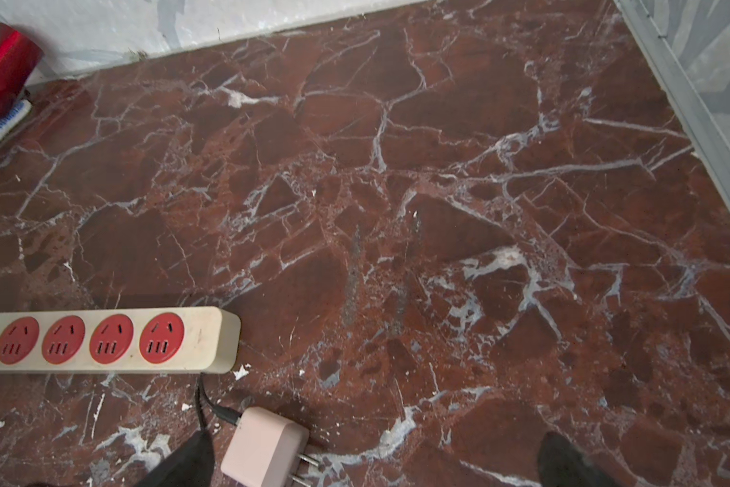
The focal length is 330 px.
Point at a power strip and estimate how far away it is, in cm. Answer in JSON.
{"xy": [151, 340], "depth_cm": 25.6}
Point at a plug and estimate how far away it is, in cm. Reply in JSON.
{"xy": [263, 455], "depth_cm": 21.9}
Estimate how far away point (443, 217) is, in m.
0.29
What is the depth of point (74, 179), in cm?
37.7
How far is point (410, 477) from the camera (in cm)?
22.6
